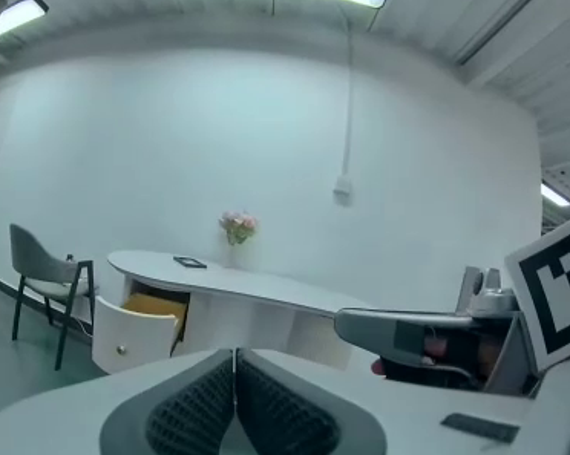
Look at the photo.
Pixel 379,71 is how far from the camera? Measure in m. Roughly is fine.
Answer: 1.5 metres
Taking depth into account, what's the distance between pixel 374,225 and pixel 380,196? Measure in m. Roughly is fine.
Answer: 0.2 metres
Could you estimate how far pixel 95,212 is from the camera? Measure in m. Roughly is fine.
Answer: 1.3 metres
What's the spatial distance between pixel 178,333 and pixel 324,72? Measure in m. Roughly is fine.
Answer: 1.8 metres
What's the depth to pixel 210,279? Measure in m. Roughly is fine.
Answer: 0.9 metres
